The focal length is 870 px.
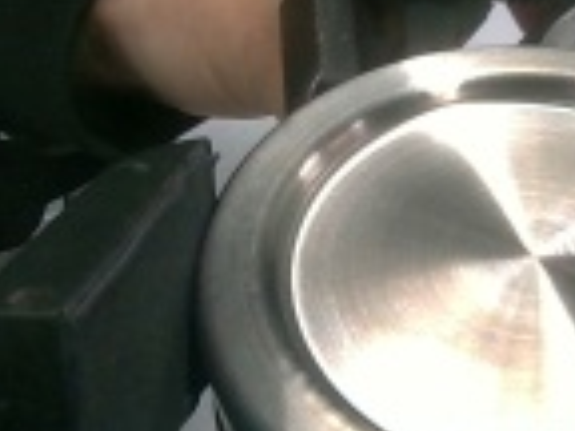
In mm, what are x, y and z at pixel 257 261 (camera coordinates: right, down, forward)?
(-2, 4, 84)

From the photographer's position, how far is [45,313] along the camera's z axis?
0.067m

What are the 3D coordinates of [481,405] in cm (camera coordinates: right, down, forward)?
(1.6, 1.6, 7.3)

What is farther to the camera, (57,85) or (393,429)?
(57,85)

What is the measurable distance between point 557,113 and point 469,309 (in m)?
0.027

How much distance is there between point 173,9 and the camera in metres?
0.229

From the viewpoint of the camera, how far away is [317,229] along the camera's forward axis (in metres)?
0.086

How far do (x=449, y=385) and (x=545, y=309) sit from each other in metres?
0.011

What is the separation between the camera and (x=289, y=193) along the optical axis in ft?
0.293

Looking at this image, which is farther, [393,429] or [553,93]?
[553,93]

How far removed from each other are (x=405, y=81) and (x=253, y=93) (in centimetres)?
12.7

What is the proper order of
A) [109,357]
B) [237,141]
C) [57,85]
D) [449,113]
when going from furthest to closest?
[237,141], [57,85], [449,113], [109,357]

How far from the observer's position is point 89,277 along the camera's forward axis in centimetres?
7.1

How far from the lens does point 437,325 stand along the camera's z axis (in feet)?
0.255

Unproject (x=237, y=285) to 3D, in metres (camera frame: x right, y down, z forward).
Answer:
(-0.004, 0.006, 0.083)

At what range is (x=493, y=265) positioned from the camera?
0.080 meters

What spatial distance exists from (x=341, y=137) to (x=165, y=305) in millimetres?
25

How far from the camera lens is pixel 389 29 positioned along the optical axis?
17.4 cm

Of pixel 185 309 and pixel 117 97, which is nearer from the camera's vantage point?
pixel 185 309

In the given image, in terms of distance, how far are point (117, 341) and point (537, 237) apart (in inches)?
1.52

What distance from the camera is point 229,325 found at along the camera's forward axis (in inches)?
3.17

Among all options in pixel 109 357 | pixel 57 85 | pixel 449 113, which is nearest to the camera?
pixel 109 357
